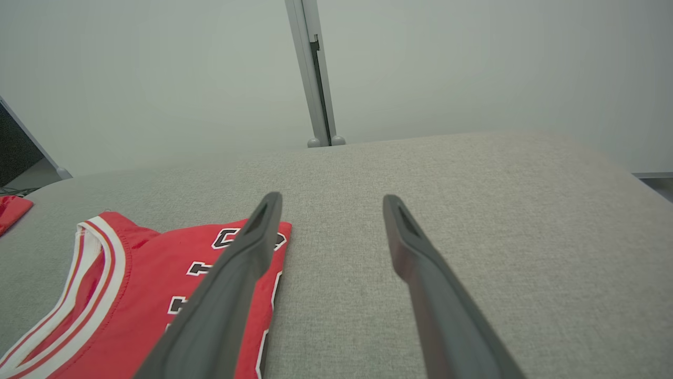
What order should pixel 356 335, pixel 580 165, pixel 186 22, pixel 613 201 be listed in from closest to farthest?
pixel 356 335 < pixel 613 201 < pixel 580 165 < pixel 186 22

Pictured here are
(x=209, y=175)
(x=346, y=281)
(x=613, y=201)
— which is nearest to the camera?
(x=346, y=281)

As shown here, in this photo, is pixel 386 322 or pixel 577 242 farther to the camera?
pixel 577 242

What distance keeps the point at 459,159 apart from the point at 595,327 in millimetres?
224

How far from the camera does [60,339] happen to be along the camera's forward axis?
17.6 centimetres

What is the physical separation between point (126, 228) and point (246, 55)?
20.00 inches

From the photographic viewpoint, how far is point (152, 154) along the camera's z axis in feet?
2.709

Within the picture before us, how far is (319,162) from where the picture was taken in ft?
1.283

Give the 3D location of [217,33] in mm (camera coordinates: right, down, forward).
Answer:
(-276, -359, 596)

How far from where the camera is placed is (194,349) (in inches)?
2.08

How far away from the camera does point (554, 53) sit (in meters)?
0.542

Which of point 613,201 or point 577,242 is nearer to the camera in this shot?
point 577,242

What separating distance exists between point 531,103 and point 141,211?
0.827 m

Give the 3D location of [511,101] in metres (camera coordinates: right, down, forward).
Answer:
(0.429, -0.207, 0.616)

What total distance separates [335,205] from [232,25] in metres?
0.538

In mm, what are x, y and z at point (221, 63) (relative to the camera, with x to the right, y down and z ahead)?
(-282, -306, 635)

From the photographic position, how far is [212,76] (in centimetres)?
65.8

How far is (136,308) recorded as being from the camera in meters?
0.198

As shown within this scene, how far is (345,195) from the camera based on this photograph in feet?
1.017

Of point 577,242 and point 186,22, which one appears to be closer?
point 577,242

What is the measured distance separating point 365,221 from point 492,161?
0.639ft

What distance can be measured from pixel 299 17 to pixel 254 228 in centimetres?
61.8

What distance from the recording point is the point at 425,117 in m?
0.664
